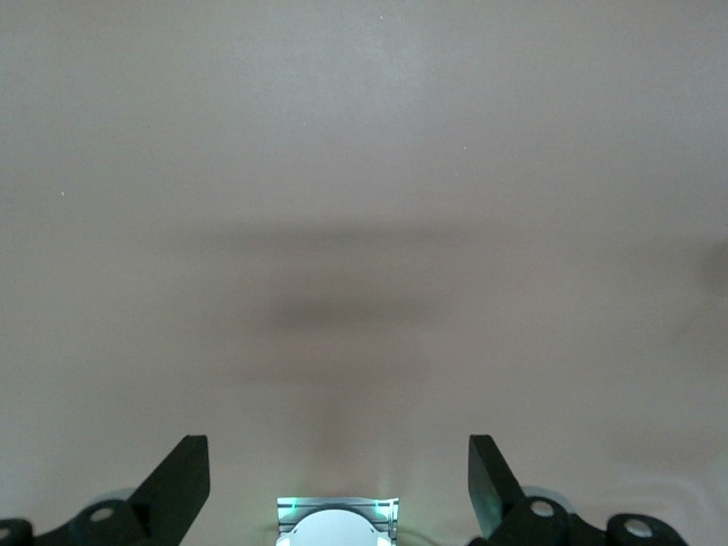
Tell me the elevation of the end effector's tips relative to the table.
42.2 cm
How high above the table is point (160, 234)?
0.0 cm
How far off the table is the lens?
55.6 cm
